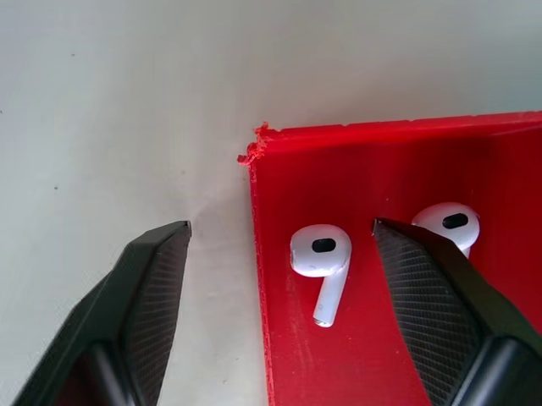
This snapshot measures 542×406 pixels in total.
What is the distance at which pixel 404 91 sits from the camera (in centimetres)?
10.3

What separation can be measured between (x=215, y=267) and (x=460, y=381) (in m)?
0.071

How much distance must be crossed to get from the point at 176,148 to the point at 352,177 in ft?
0.183

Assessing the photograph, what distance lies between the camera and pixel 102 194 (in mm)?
104

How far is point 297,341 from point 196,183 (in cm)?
6.3

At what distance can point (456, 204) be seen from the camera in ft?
0.332

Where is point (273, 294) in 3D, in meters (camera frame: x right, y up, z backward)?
(0.002, -0.031, -0.111)

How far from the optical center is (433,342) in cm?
6.9

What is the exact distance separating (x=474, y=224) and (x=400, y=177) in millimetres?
25

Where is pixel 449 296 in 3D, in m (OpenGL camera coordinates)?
(0.035, -0.018, -0.063)

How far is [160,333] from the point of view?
0.240ft

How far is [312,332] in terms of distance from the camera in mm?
113

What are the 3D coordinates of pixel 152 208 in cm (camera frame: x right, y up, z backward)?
(-3.6, -0.2, -10.5)

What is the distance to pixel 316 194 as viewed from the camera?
0.350 feet

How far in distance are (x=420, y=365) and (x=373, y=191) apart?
0.052 metres

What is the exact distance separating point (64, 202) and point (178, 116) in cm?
4.5

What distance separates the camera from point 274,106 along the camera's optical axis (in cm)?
10.2

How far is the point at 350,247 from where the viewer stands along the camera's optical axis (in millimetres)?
97
